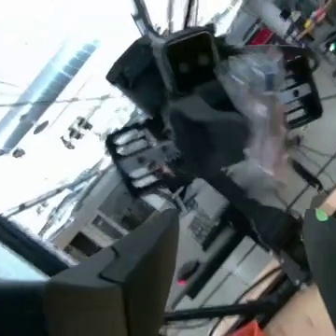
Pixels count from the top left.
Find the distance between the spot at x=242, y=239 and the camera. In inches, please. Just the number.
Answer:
42.5
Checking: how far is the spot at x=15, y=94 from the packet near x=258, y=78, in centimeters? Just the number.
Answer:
407.7
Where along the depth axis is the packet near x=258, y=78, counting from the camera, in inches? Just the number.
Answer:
6.0
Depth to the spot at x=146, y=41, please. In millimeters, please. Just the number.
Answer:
315
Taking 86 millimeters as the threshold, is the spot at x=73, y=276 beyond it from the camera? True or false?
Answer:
false
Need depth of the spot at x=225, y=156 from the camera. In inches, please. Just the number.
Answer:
8.2
